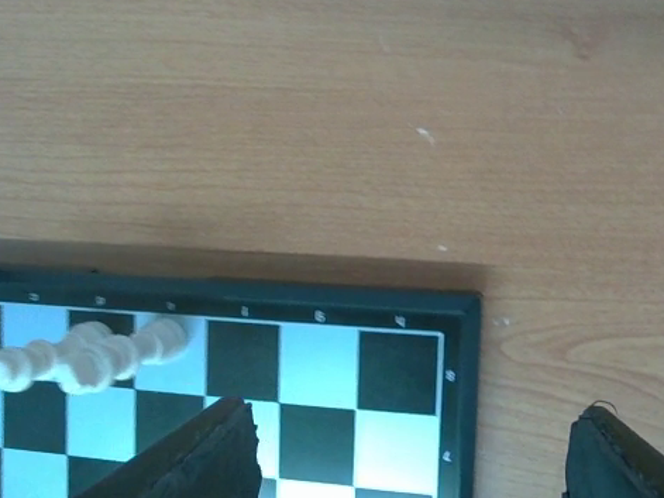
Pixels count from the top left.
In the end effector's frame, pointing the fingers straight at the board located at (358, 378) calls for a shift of 2.3 centimetres left and 7.1 centimetres down.
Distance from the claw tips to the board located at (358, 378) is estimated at 12.4 centimetres.
